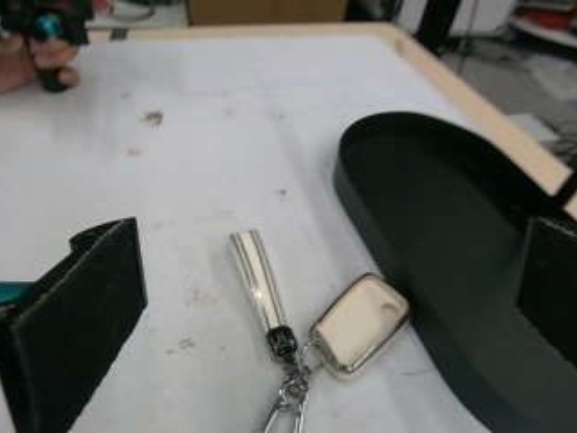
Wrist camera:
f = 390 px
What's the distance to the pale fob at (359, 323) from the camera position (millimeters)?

233 millimeters

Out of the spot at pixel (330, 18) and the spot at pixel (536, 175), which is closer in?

the spot at pixel (536, 175)

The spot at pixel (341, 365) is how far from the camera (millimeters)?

217 millimeters

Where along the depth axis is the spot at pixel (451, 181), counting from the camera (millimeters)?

359 millimeters

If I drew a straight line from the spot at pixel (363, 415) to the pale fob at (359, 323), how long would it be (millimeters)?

49 millimeters

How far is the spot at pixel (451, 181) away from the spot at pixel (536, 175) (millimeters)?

127 millimeters

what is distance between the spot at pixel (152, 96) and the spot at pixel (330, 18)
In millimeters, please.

1804 millimeters

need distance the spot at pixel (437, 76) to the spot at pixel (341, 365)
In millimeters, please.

474 millimeters

